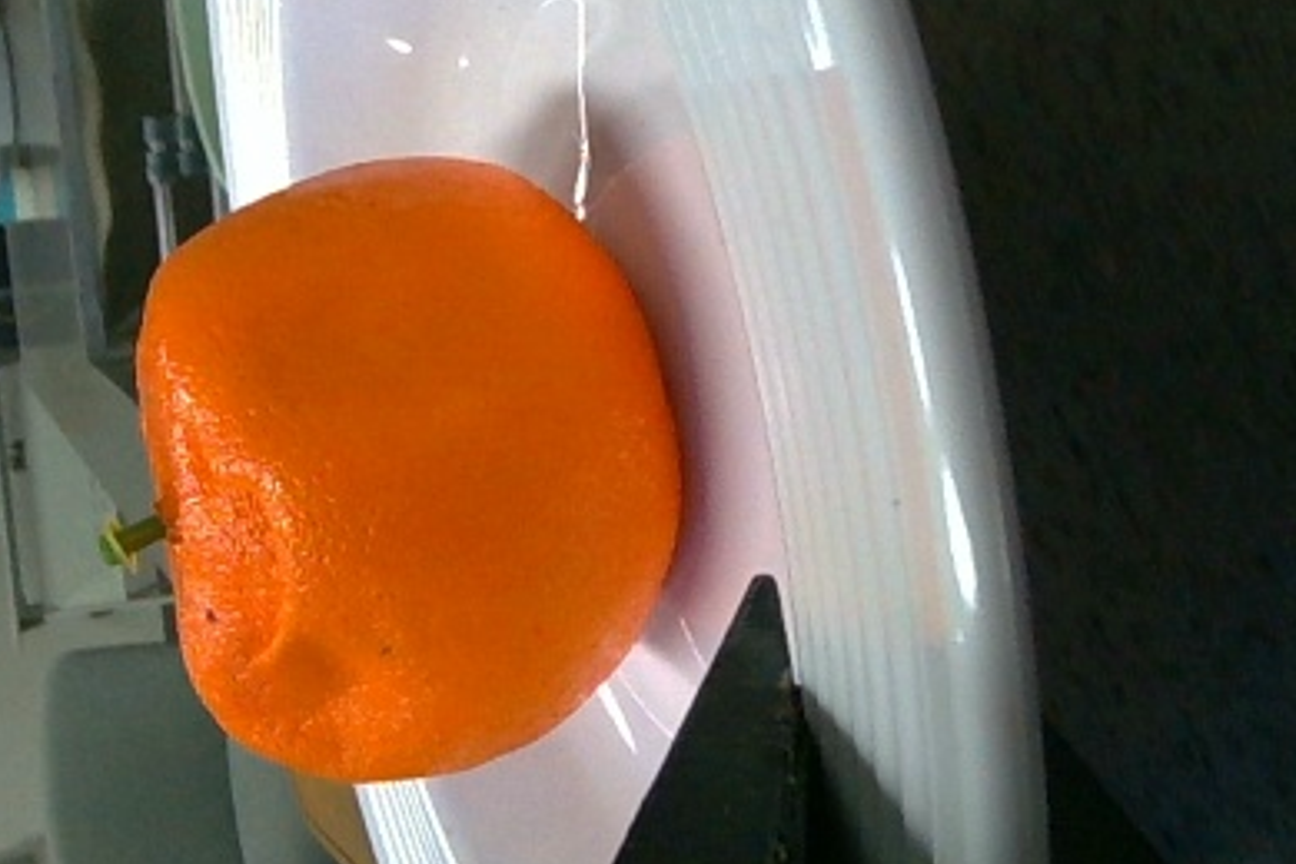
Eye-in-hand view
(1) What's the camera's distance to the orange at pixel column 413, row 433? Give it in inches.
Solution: 5.3
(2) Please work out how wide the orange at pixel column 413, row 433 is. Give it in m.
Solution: 0.056
